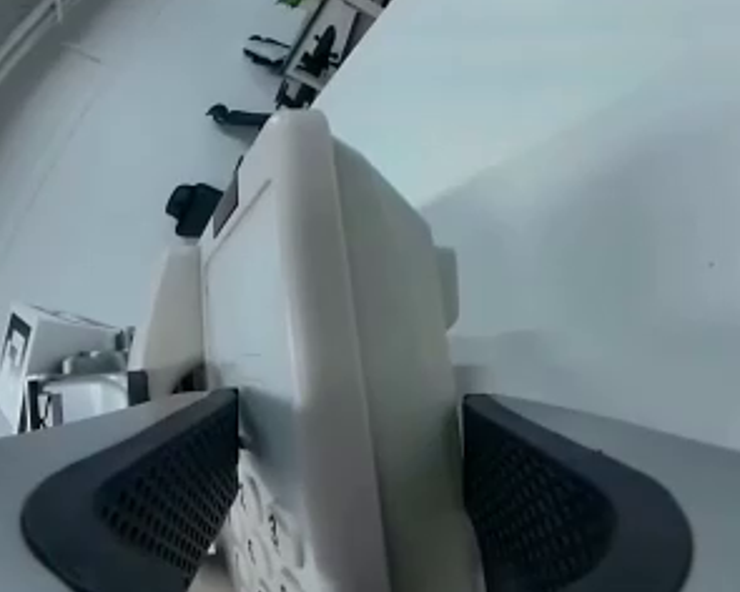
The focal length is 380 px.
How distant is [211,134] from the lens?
2824 millimetres

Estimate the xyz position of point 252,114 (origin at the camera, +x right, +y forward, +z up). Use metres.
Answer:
(-1.019, 2.903, 1.538)

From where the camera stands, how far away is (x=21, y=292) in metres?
2.09

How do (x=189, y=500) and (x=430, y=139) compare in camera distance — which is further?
(x=430, y=139)

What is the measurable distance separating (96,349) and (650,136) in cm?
27.3

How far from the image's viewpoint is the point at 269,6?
10.480ft

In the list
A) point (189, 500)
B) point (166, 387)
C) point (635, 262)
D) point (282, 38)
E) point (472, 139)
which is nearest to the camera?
point (189, 500)

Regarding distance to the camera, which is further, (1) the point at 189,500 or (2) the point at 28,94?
(2) the point at 28,94

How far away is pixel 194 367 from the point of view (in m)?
0.16

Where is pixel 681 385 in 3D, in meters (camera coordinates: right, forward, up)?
(0.077, 0.083, -0.026)

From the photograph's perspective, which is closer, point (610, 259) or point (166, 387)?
point (610, 259)

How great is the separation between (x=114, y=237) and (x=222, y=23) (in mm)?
2342

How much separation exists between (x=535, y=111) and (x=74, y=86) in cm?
361.2

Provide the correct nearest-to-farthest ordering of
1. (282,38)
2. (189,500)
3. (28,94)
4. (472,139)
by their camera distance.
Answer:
(189,500) < (472,139) < (28,94) < (282,38)

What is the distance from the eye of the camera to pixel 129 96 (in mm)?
2484

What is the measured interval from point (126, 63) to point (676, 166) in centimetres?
374.4

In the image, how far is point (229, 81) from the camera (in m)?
2.93

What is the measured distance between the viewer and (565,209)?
0.13 m

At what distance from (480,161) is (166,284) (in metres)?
0.16

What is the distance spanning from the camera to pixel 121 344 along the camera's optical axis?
20.4cm

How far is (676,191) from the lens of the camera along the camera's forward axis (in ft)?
0.30

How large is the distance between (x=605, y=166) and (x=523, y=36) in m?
0.11

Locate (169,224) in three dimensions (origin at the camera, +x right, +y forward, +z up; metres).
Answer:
(-1.523, 2.621, 0.496)
